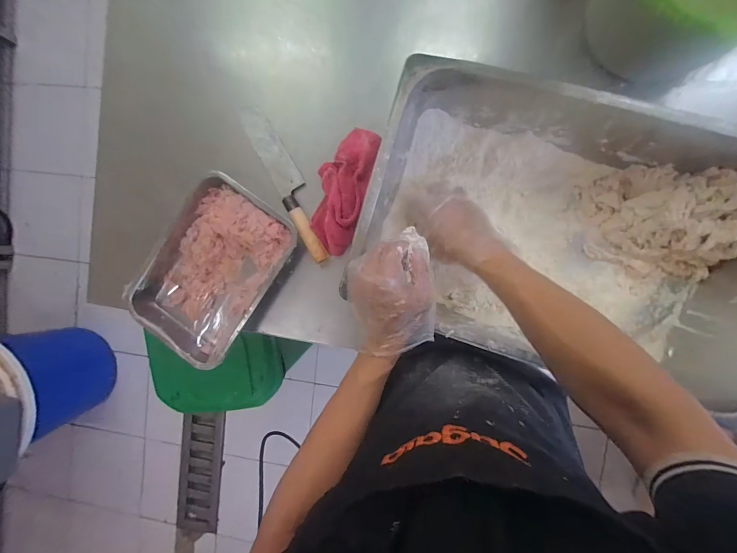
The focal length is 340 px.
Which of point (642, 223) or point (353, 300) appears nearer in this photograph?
point (353, 300)

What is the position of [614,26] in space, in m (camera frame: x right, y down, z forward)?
(0.362, -0.368, 0.495)

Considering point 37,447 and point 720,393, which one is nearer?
point 720,393

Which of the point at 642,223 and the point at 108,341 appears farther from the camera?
the point at 108,341

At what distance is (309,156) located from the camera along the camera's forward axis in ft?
1.986

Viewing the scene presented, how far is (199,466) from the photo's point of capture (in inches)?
64.32

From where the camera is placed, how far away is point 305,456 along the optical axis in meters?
0.370

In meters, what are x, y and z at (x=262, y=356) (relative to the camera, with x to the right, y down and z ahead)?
(-0.292, 0.220, 0.930)

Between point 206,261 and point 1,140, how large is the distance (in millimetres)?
2351

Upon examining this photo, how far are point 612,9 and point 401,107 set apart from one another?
0.362 metres

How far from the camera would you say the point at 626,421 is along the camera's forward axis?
0.948 ft

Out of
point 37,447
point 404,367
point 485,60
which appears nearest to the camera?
point 404,367

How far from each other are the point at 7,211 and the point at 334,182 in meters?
2.391

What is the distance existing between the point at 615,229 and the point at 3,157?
288.1 cm

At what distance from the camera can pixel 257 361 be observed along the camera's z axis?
0.930 metres

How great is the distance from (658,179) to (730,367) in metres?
0.280

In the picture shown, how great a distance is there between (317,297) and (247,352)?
0.419 m

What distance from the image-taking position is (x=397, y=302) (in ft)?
1.236

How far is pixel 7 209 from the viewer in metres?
1.888

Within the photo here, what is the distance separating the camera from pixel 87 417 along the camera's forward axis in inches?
69.44

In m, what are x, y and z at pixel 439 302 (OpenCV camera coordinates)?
(0.115, 0.043, 0.546)

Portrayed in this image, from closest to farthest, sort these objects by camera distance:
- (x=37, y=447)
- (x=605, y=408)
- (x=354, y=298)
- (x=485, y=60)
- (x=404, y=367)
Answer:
(x=605, y=408) → (x=354, y=298) → (x=404, y=367) → (x=485, y=60) → (x=37, y=447)

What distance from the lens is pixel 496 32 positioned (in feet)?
1.790
